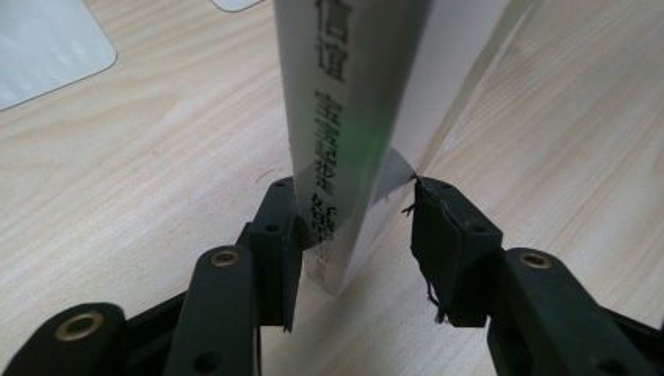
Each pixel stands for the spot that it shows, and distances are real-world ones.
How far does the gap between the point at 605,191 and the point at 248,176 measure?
164mm

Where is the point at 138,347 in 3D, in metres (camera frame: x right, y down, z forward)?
(-0.035, 0.029, 0.061)

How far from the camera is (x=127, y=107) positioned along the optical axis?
154 mm

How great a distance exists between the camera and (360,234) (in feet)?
0.243

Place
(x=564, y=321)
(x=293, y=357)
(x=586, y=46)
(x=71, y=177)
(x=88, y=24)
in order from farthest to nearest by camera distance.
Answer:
1. (x=586, y=46)
2. (x=88, y=24)
3. (x=71, y=177)
4. (x=293, y=357)
5. (x=564, y=321)

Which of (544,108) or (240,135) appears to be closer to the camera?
(240,135)

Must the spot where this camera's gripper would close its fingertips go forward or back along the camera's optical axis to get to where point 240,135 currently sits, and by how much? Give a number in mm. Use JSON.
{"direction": "forward", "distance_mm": 40}

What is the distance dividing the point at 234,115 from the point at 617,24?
0.242 m

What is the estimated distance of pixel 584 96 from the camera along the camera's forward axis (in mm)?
183

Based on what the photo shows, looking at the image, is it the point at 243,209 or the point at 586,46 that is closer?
the point at 243,209

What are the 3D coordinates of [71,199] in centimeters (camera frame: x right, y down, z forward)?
(-10.3, 0.5, 13.4)

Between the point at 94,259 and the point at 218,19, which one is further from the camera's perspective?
the point at 218,19

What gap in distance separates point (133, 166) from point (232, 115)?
0.047m

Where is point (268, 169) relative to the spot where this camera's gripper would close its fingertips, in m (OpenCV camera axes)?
(-0.037, -0.015, 0.033)

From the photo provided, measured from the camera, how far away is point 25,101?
0.495 feet

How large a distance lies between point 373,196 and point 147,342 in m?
0.049

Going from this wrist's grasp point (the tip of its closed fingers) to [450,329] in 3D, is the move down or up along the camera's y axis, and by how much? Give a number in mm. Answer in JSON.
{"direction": "down", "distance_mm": 45}

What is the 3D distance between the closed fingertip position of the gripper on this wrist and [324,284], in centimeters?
3.1

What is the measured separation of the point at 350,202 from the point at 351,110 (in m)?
0.022

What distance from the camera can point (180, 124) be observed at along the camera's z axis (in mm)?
153

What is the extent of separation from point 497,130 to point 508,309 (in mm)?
123

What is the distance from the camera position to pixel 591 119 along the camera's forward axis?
0.176m

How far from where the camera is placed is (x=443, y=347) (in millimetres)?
123

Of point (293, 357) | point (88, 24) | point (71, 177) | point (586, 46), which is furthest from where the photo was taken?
point (586, 46)

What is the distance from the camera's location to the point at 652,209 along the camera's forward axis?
0.156 meters

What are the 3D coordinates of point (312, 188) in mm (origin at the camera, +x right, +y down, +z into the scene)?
(-4, 0, 67)

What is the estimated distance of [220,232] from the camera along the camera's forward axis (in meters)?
0.133
